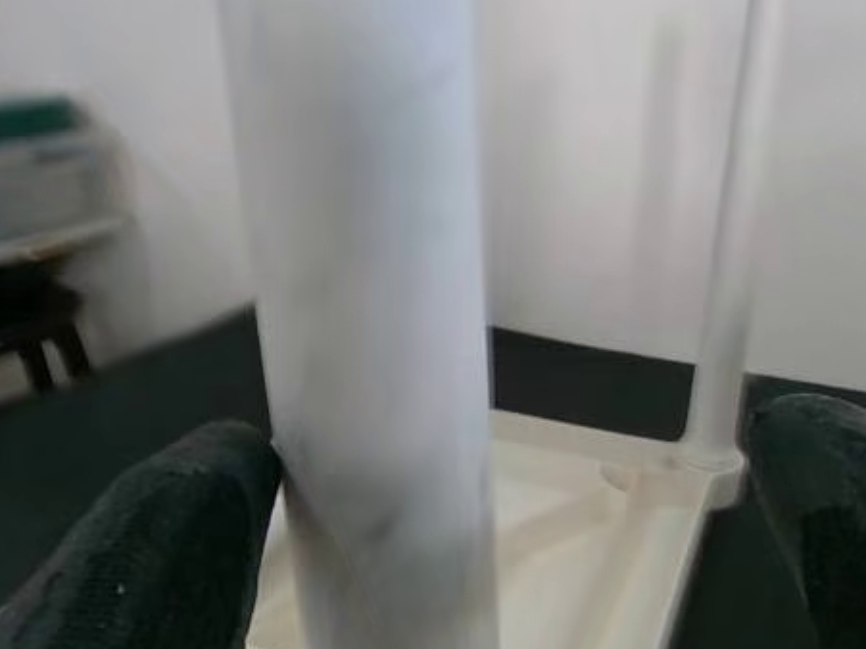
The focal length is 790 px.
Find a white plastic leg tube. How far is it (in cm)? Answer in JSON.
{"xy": [365, 189], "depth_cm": 8.0}
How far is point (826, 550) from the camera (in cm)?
7.9
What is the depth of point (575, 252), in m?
0.857
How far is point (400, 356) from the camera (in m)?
0.086
